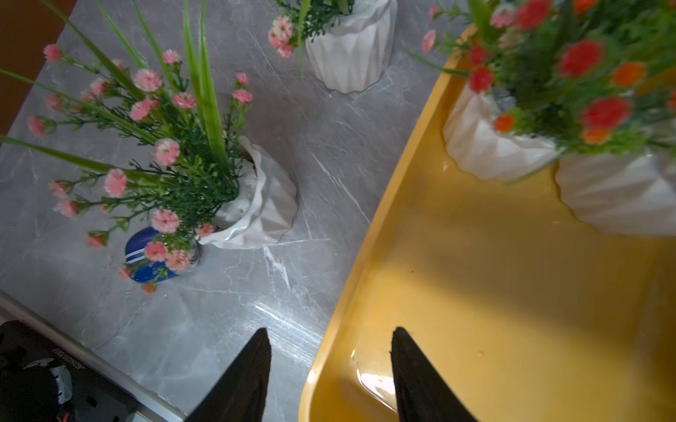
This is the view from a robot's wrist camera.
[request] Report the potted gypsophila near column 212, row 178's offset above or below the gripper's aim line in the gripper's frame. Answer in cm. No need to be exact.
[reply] You'd move 3 cm up.
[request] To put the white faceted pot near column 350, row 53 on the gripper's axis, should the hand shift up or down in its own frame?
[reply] You'd move up.
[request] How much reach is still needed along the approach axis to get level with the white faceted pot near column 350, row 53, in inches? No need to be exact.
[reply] 8 in in the pointing direction.
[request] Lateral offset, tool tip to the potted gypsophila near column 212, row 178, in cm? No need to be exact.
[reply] Maybe 8 cm left.
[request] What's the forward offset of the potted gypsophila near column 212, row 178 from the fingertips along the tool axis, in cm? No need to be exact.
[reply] 8 cm forward.
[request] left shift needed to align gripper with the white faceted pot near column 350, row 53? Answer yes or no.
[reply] No
